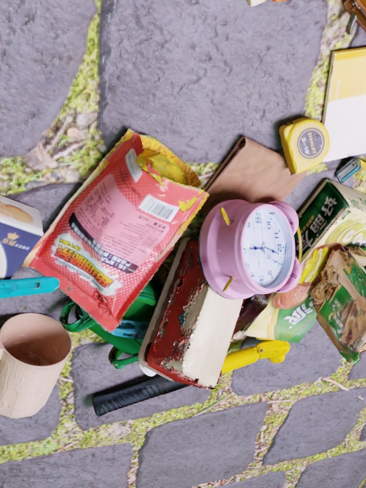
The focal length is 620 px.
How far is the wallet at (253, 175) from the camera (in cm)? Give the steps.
Endpoints: (257, 142), (204, 216)
True size ~ 10.9 cm
Size in pixels = sqrt((257 - 204)**2 + (216 - 142)**2) = 91 px
Depth = focal length * true size / size in pixels = 620 * 10.9 / 91 = 74.3 cm
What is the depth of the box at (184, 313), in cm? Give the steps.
Endpoints: (196, 240), (148, 369)
True size ~ 16.4 cm
Size in pixels = sqrt((196 - 148)**2 + (369 - 240)**2) = 138 px
Depth = focal length * true size / size in pixels = 620 * 16.4 / 138 = 73.7 cm
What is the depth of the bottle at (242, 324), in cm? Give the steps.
Endpoints: (145, 374), (266, 300)
True size ~ 19.0 cm
Size in pixels = sqrt((266 - 145)**2 + (374 - 300)**2) = 142 px
Depth = focal length * true size / size in pixels = 620 * 19.0 / 142 = 83.0 cm
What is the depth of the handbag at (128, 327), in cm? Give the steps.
Endpoints: (59, 316), (152, 316)
True size ~ 11.6 cm
Size in pixels = 152 - 59 = 93 px
Depth = focal length * true size / size in pixels = 620 * 11.6 / 93 = 77.3 cm
